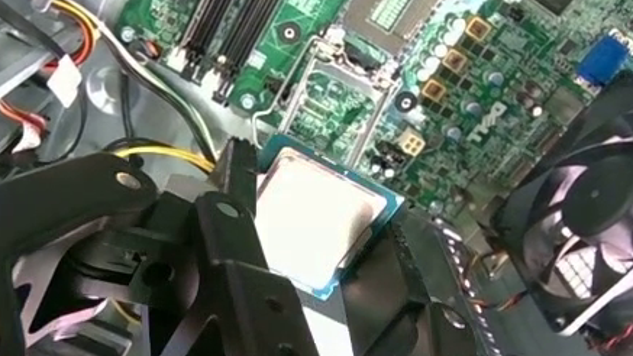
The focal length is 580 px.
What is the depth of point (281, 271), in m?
0.154
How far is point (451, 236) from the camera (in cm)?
37.2
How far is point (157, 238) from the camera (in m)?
0.104
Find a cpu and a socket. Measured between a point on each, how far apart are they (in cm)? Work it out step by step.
Cpu: at (322, 219), depth ≈ 14.7 cm
Socket: at (391, 0), depth ≈ 28.7 cm
Offset in the image plane ≈ 12.7 cm
Depth offset = 28.7 - 14.7 = 14.0 cm
Straight-line distance = √(offset in the image plane² + depth offset²) = √(12.7² + 14.0²) = 18.9 cm
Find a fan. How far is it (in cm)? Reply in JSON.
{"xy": [614, 214], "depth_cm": 22.6}
